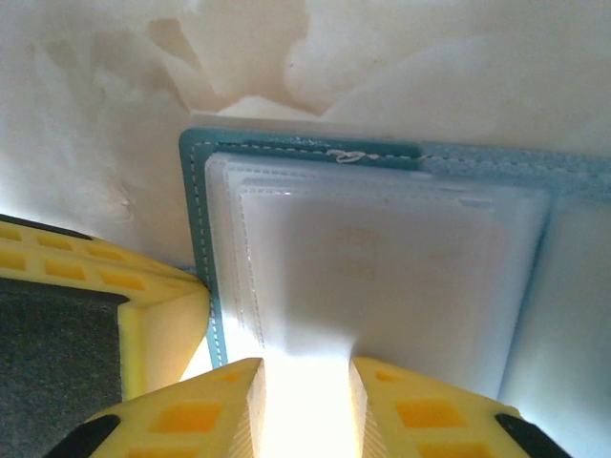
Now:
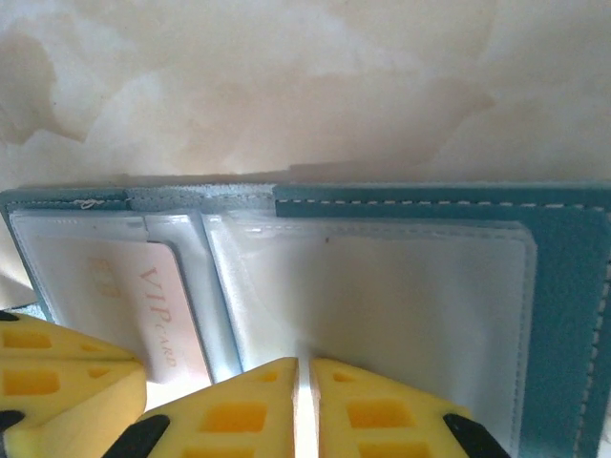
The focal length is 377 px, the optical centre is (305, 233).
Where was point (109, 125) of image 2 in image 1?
[372, 97]
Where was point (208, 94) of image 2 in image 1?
[555, 72]
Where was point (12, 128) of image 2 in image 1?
[209, 91]
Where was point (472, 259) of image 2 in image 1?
out of view
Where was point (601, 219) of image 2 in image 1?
out of view
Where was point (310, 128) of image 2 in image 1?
out of view
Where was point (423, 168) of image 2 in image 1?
out of view
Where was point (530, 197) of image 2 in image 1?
out of view
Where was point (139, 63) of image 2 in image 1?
[458, 25]
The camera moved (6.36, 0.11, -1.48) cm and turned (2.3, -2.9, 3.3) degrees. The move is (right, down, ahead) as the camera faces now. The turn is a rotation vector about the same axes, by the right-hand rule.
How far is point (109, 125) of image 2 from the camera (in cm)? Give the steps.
In image 1: (372, 97)
Lens distortion: small
Without the rotation = (372, 97) rotated by (-2.3, 2.9, -3.3) degrees = (383, 108)
Disparity in x = 383 - 109 = 274 px
Pixels from centre = 383 - 305 = 78 px
Depth = (focal length · move right - pixels from centre · move ahead) / disparity = (377 · 6.36 - 78 · (-1.48)) / 274 = (2397.72 - (-115.44)) / 274 = 2513.16 / 274 = 9.2 cm
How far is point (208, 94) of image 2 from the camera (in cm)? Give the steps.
In image 1: (555, 72)
Lens distortion: small
Without the rotation = (555, 72) rotated by (-2.3, 2.9, -3.3) degrees = (569, 70)
Disparity in x = 569 - 208 = 361 px
Pixels from centre = 569 - 305 = 264 px
Depth = (focal length · move right - pixels from centre · move ahead) / disparity = (377 · 6.36 - 264 · (-1.48)) / 361 = (2397.72 - (-390.72)) / 361 = 2788.44 / 361 = 7.7 cm
